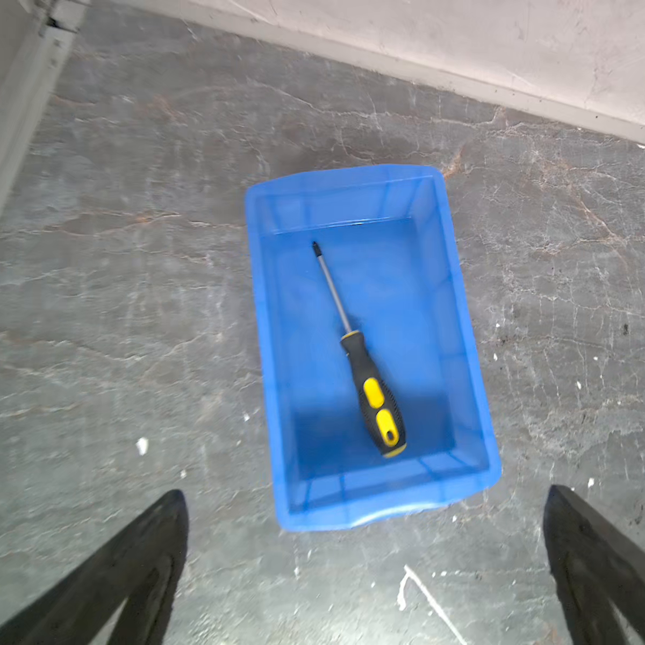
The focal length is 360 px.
Find the screwdriver. Give the pixel, then the depth in inches. It may not be in the frame, in which case answer "NOT_FOUND". <374, 391>, 9.7 in
